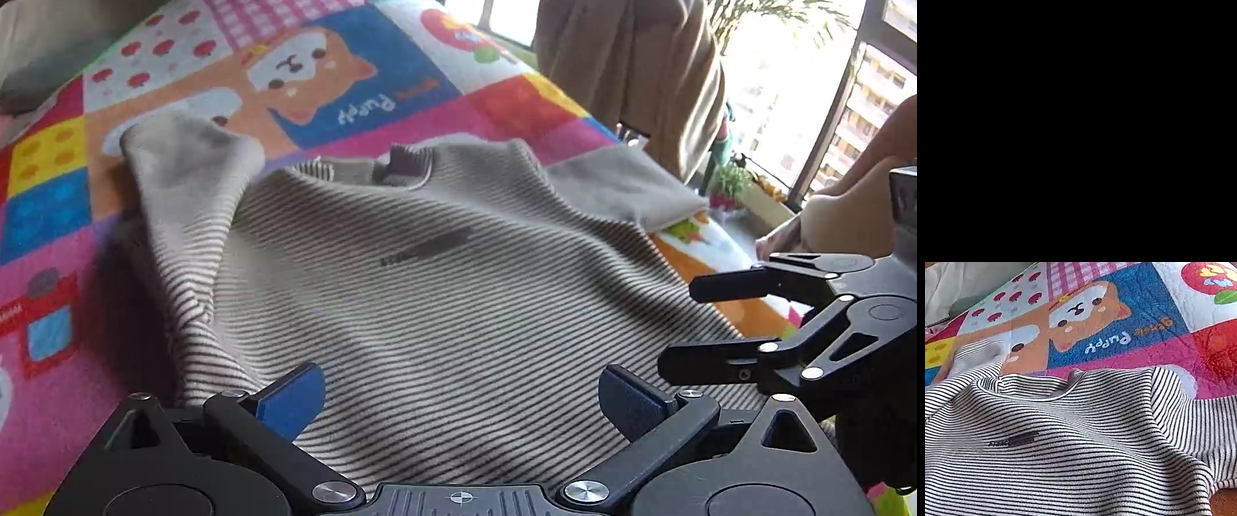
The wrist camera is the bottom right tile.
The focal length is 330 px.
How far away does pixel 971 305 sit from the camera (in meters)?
1.107

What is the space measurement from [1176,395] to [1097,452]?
10.6cm

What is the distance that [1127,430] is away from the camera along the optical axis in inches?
10.28

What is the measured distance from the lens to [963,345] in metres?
0.591

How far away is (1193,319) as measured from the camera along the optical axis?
41.6 centimetres

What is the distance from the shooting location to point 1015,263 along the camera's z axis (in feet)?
4.274

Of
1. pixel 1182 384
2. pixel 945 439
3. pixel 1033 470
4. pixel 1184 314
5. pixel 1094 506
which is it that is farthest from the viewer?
pixel 1184 314

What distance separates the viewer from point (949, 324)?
0.685 metres

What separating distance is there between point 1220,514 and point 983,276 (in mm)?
1382

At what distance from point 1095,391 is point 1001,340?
0.981 ft

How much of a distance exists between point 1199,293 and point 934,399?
0.370 m

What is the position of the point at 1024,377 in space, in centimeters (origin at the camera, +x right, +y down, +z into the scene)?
(-6.3, -1.4, 37.7)

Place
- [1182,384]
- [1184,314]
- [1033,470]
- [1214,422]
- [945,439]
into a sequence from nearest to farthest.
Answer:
[1033,470] < [1214,422] < [945,439] < [1182,384] < [1184,314]

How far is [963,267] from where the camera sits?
4.474ft

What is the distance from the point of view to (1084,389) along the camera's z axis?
32.6cm

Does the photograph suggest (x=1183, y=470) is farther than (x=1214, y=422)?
No

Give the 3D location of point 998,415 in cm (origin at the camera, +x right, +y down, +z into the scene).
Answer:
(-7.6, 2.3, 30.2)

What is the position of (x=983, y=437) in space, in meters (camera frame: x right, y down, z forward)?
(-0.088, 0.042, 0.293)

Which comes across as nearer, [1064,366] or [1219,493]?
[1219,493]

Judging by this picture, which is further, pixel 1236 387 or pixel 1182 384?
pixel 1182 384

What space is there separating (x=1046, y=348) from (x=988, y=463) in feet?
0.852

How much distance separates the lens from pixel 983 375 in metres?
0.372

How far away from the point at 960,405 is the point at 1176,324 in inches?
11.15
